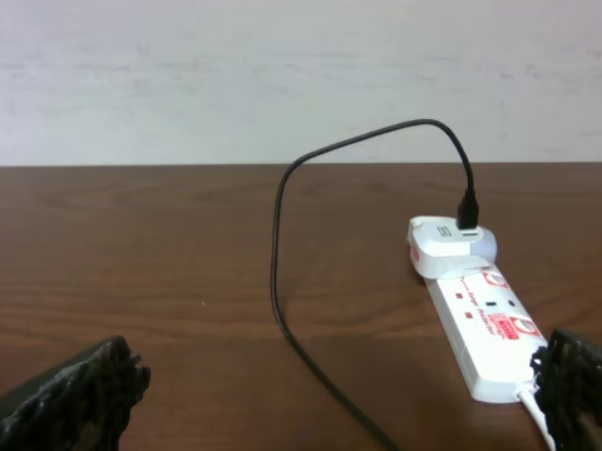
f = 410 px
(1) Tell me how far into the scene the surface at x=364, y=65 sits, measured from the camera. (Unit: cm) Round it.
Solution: The surface at x=364, y=65 sits about 55 cm away.
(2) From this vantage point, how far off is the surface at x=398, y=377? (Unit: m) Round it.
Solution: 0.28 m, roughly.
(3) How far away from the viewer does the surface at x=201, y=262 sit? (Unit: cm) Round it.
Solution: The surface at x=201, y=262 sits about 40 cm away.
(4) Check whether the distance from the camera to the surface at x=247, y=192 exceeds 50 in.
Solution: No.
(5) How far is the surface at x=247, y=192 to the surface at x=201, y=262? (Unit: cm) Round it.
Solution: Somewhere around 15 cm.
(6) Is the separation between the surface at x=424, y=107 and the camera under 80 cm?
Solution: Yes.
